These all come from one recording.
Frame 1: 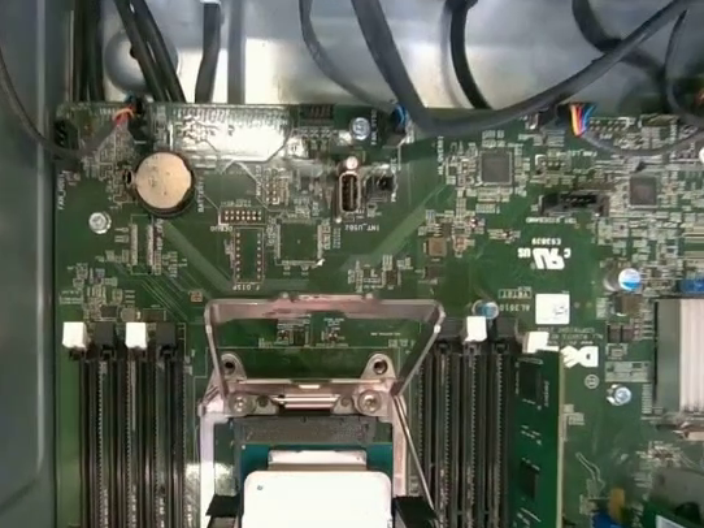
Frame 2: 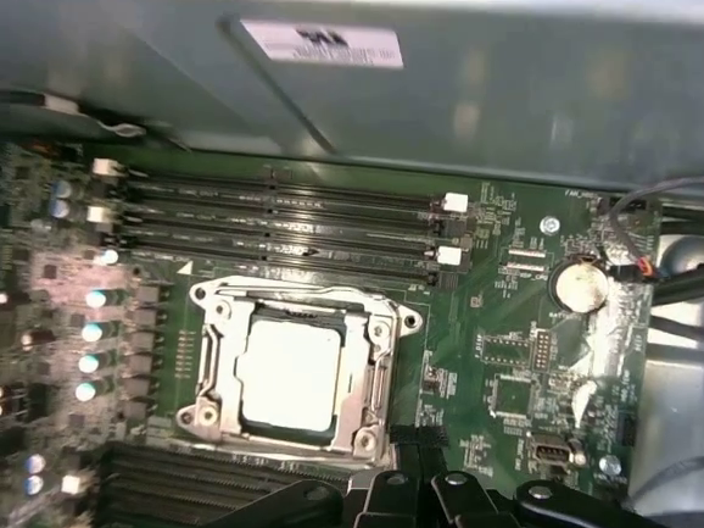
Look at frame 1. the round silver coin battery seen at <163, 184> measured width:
0.023 m
